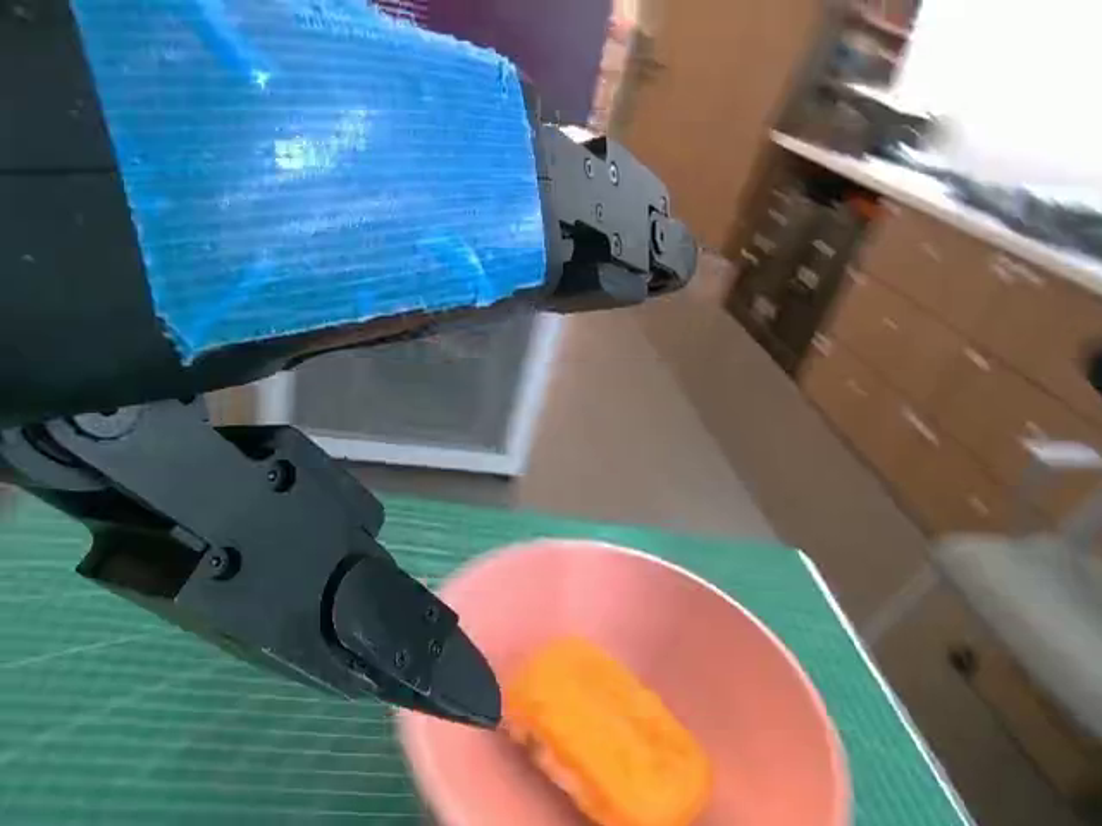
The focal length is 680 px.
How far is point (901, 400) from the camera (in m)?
2.349
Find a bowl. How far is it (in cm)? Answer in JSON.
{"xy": [758, 673], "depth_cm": 35.7}
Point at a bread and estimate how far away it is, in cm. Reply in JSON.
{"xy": [606, 754], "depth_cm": 30.2}
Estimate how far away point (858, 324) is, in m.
2.628
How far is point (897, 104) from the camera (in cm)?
298.2
